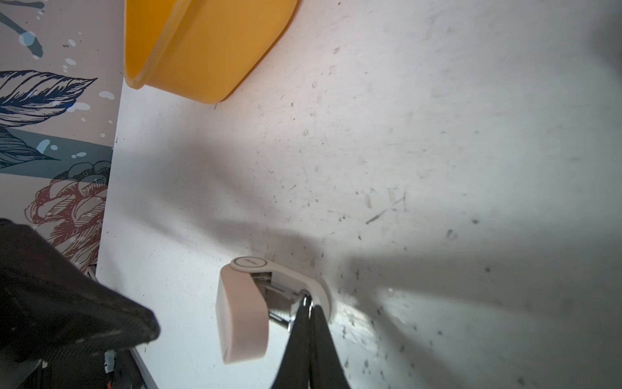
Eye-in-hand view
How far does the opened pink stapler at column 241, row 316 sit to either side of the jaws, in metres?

left: 0.027m

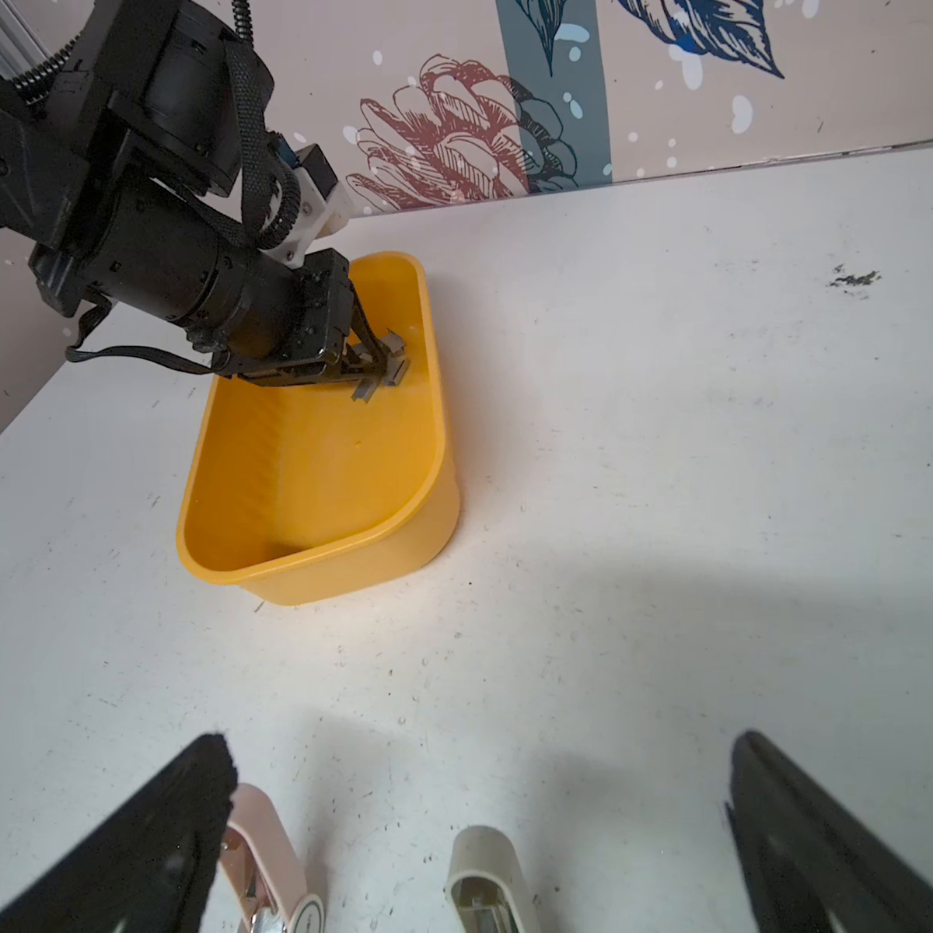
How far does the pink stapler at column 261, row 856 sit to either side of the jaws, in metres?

left: 0.083m

